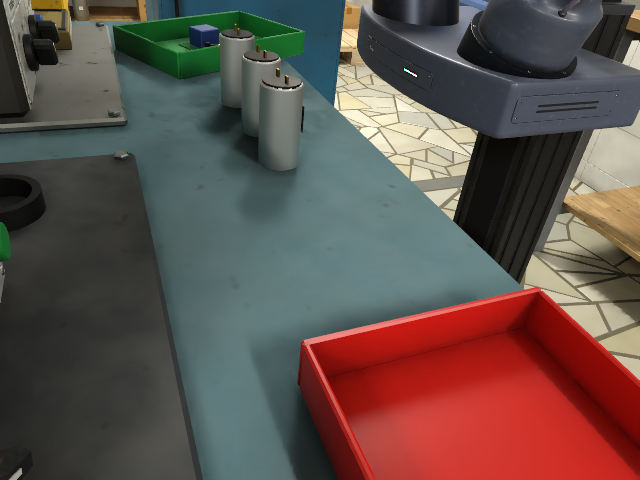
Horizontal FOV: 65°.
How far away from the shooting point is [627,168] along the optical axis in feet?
7.419

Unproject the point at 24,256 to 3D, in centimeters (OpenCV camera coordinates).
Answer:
(-19.7, 1.1, 33.5)

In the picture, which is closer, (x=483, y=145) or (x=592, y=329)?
(x=483, y=145)

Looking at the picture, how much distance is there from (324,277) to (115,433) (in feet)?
0.561

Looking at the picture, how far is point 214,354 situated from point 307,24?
1936 millimetres

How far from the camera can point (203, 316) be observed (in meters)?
0.319

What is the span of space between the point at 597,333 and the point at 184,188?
1574 millimetres

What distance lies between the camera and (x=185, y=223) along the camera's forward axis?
40.0 centimetres

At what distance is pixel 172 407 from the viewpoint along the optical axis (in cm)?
25.2

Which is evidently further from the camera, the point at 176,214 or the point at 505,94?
the point at 505,94

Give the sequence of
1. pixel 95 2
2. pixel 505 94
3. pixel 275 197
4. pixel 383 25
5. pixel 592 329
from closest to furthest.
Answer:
pixel 275 197, pixel 505 94, pixel 383 25, pixel 592 329, pixel 95 2

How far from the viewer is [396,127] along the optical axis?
2.857m

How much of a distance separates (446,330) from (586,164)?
2514 millimetres

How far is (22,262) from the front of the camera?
330 millimetres

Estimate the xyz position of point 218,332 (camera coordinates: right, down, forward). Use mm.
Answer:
(-62, 57, 309)

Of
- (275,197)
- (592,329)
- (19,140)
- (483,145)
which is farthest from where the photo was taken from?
(592,329)

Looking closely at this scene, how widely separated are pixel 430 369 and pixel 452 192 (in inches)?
82.07

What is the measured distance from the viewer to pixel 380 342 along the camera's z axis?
284 mm

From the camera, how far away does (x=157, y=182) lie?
44.8cm

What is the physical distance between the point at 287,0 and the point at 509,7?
1468 mm

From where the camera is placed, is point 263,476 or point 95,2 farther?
point 95,2

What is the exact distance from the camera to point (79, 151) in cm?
48.2

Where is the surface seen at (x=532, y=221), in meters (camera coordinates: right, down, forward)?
(0.450, -0.039, 1.068)
